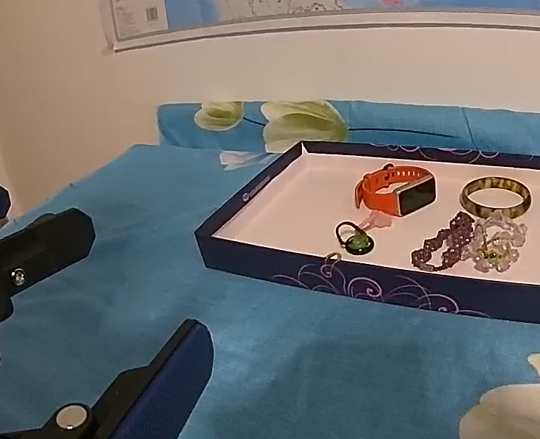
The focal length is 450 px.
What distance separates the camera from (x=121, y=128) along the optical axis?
80.7 cm

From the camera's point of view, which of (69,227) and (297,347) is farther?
(297,347)

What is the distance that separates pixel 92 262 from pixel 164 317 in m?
0.125

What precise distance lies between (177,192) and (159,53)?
29.9cm

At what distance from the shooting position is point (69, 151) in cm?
96.2

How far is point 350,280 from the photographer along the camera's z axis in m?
0.289

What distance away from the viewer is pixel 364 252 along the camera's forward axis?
33.4 cm

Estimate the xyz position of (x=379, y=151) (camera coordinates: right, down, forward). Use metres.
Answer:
(0.107, -0.068, 0.433)

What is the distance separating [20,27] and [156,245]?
2.733 feet

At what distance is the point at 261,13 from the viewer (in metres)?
0.539

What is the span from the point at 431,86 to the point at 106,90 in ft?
1.945

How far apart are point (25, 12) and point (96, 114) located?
34.2cm

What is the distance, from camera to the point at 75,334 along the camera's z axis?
31.7 cm

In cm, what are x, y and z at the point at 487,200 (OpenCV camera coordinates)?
(18.8, -1.6, 35.9)

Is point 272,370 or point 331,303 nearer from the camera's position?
point 272,370

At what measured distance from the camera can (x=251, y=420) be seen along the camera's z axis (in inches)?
9.00

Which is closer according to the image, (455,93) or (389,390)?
(389,390)

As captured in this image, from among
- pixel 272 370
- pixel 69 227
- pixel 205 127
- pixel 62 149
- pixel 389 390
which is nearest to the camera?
pixel 69 227

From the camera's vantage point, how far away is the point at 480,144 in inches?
17.10

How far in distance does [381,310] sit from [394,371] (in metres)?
0.051

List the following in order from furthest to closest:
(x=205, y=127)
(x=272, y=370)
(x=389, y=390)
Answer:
(x=205, y=127), (x=272, y=370), (x=389, y=390)

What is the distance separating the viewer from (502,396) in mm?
199

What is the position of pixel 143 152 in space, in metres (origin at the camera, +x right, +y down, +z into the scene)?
(-0.188, -0.093, 0.637)
